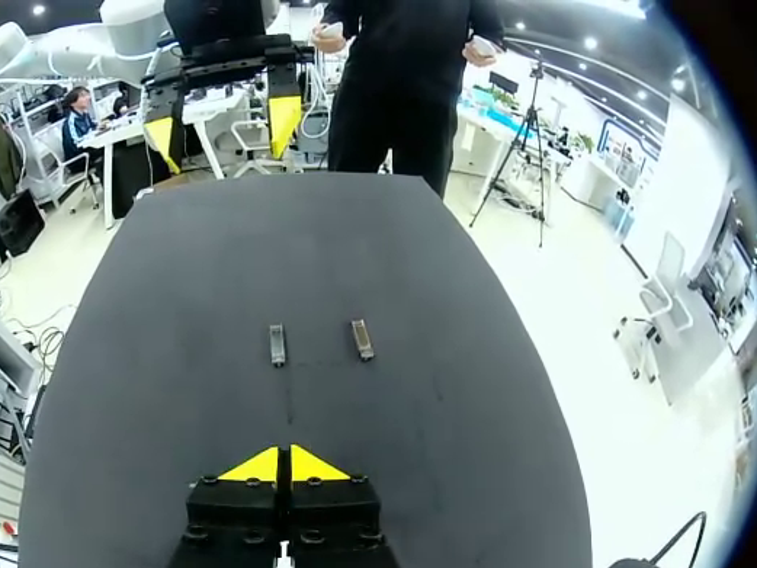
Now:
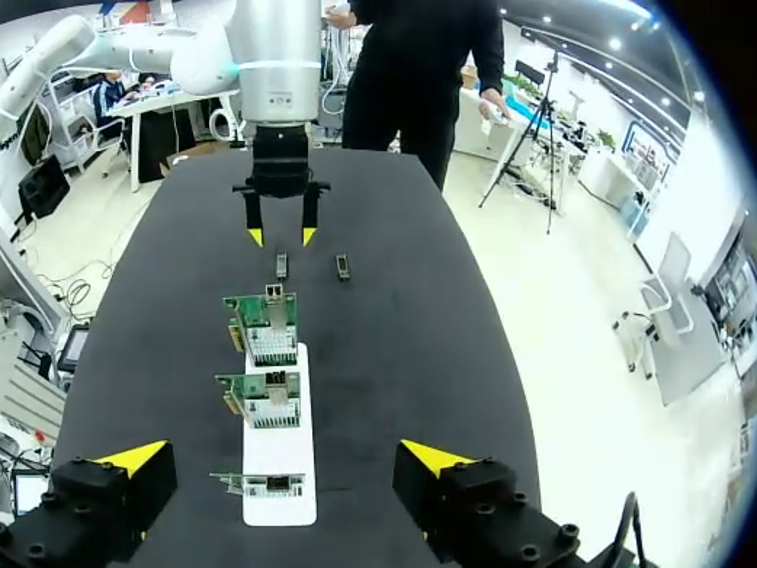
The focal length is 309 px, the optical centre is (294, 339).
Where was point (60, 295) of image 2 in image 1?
[32, 343]
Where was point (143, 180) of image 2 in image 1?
[117, 216]
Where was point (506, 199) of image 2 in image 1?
[495, 215]
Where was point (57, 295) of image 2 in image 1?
[29, 343]
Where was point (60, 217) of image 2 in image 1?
[34, 255]
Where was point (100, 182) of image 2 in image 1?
[71, 218]
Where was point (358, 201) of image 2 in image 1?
[365, 238]
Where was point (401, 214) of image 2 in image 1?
[421, 253]
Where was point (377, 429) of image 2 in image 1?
out of view
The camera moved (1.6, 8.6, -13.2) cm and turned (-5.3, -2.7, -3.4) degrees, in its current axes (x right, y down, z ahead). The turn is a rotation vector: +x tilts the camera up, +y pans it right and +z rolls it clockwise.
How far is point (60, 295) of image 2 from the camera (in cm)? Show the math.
Same point in image 1: (32, 343)
Lens distortion: too large to triangulate
Depth by eye ≈ 152.6 cm
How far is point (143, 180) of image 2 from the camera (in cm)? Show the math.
Same point in image 1: (117, 216)
Lens distortion: too large to triangulate
Depth by eye ≈ 208.5 cm
